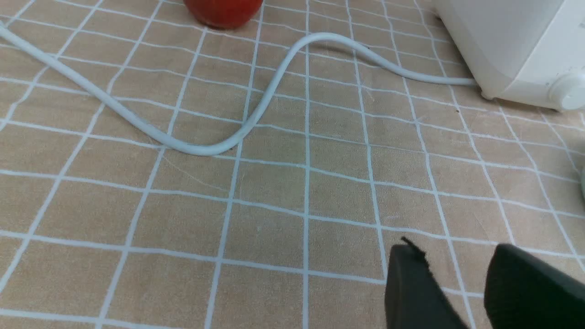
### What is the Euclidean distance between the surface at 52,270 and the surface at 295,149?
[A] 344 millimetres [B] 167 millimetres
B

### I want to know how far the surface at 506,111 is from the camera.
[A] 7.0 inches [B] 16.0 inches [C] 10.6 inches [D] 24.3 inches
B

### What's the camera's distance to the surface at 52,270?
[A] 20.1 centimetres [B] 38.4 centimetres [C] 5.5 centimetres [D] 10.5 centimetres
A

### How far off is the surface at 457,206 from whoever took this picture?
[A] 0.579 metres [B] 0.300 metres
B

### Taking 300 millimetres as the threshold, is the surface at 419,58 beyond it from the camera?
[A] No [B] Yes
B

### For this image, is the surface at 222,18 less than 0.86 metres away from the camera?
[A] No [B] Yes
B

